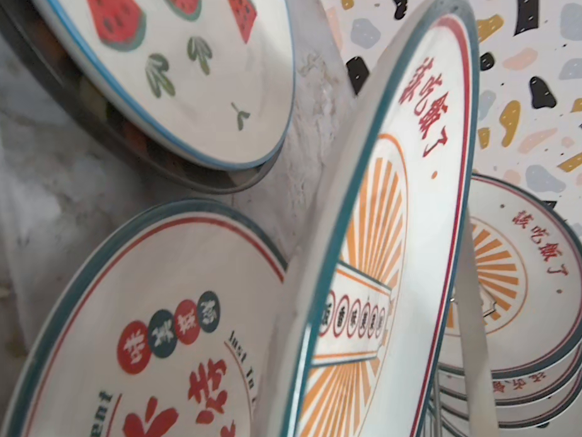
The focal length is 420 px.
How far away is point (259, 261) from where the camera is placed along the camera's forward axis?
230 millimetres

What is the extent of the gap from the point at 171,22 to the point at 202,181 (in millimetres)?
72

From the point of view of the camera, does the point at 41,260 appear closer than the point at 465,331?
Yes

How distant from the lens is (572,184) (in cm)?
65.8

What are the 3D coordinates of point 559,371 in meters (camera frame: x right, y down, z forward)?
(0.211, 0.115, 0.359)

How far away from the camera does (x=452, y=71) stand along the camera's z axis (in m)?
0.159

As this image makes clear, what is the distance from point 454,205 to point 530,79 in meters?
0.440

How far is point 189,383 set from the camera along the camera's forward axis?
0.592ft

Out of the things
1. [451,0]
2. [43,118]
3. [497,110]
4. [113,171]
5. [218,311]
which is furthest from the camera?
[497,110]

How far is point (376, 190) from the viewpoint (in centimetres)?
14.8

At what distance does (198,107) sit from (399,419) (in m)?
0.172

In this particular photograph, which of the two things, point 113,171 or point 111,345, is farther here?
point 113,171

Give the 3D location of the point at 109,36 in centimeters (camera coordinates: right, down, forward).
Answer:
(-6.9, -6.3, 15.4)

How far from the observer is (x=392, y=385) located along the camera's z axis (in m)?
0.211

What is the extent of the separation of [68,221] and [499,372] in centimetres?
29.3

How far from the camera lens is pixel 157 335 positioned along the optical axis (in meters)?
0.168

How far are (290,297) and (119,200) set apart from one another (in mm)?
127

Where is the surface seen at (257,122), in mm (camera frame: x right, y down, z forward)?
(-21, -50, 242)

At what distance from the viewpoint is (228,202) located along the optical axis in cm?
24.5

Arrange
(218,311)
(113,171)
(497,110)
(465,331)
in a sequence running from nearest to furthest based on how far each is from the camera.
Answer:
1. (113,171)
2. (218,311)
3. (465,331)
4. (497,110)

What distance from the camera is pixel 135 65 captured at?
0.163 meters

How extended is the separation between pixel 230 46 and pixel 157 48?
0.067 meters

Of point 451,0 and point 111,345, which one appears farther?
point 111,345
